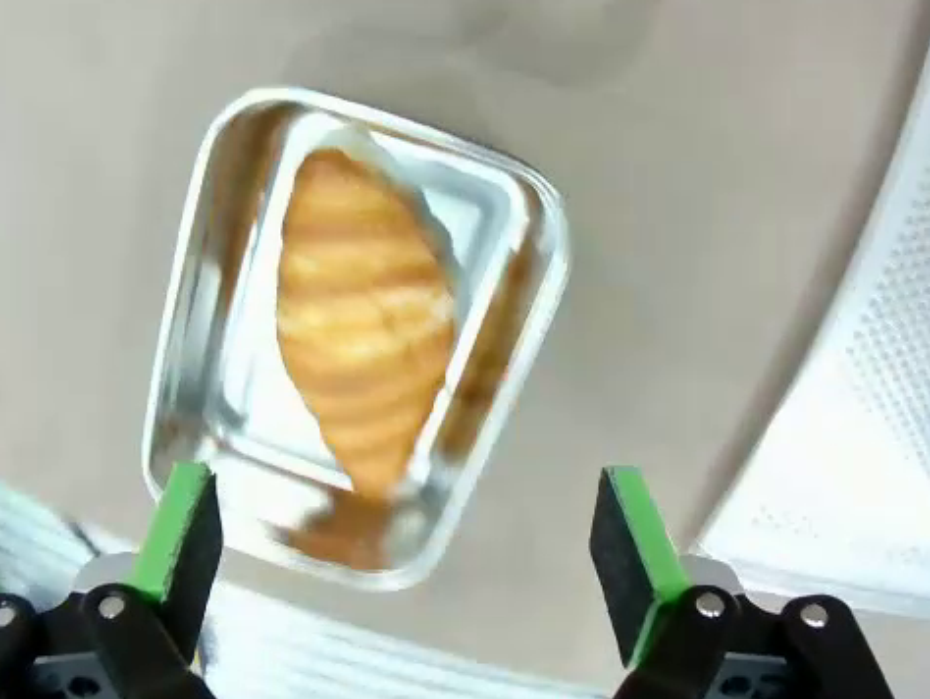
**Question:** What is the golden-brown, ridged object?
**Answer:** A croissant

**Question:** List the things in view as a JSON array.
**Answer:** ["croissant", "metal tray", "gripper fingers", "white object with a dotted surface", "pale streaked item", "beige surface"]

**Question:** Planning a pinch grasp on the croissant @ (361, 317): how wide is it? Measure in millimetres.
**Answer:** About 67 mm, judging by the image.

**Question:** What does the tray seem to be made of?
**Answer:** The tray seems to be made of shiny metal.

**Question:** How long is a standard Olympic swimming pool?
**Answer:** 50 metres

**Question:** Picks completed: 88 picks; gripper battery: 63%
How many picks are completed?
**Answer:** 88 picks

